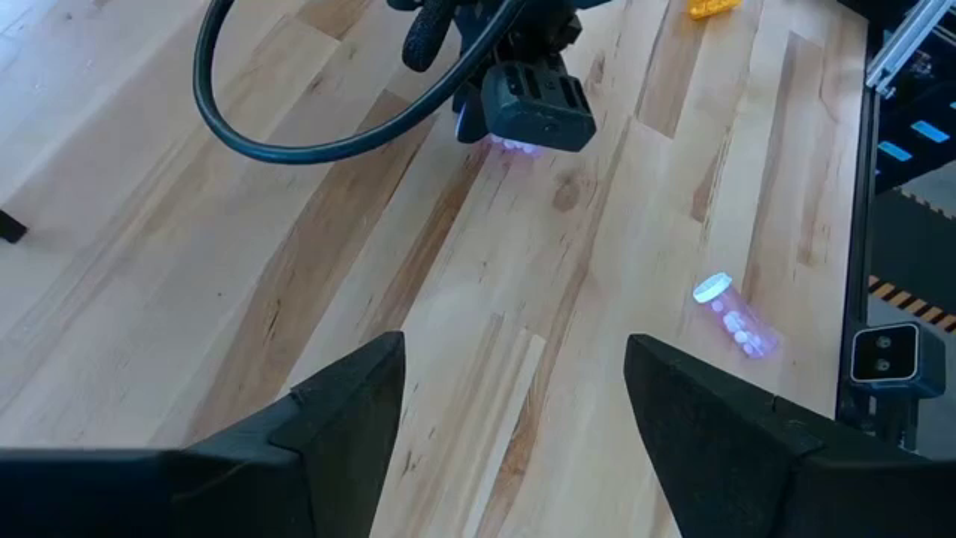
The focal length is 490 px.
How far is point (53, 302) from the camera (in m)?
0.250
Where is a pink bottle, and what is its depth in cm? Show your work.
Position in the image: (752, 334)
Edges: (705, 281), (771, 350)
Span in the image = sqrt((771 - 705)^2 + (350 - 281)^2) = 95 px
True span: about 6.9 cm
Depth = focal length * true span / span in the image = 490 * 6.9 / 95 = 35.6 cm
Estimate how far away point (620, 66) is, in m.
0.415
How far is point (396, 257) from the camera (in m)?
0.307
